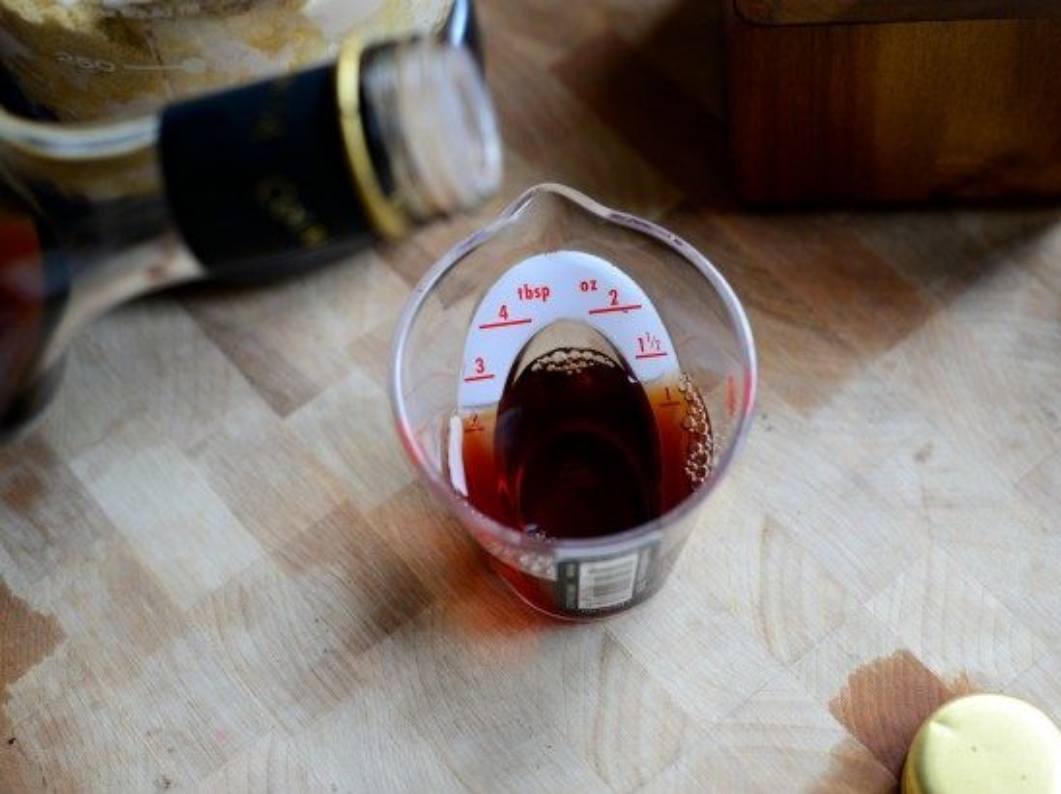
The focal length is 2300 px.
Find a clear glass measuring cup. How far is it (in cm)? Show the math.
Pixel: (573, 397)
Opposite edges: (549, 184), (596, 617)
Size in pixels = sqrt((596 - 549)**2 + (617 - 184)**2) = 436 px
True size ~ 7.5 cm
Distance = focal length * true size / size in pixels = 2300 * 7.5 / 436 = 39.6 cm
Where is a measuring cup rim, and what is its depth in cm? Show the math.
Pixel: (627, 223)
Opposite edges: (399, 331), (754, 404)
Size in pixels = sqrt((754 - 399)**2 + (404 - 331)**2) = 362 px
True size ~ 5.9 cm
Distance = focal length * true size / size in pixels = 2300 * 5.9 / 362 = 37.5 cm
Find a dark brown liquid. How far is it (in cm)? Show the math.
Pixel: (582, 453)
Opposite edges: (466, 489), (706, 412)
Size in pixels = sqrt((706 - 466)**2 + (489 - 412)**2) = 252 px
True size ~ 4.4 cm
Distance = focal length * true size / size in pixels = 2300 * 4.4 / 252 = 40.2 cm
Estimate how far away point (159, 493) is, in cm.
42.4
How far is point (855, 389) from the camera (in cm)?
42.7
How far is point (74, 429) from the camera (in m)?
0.429
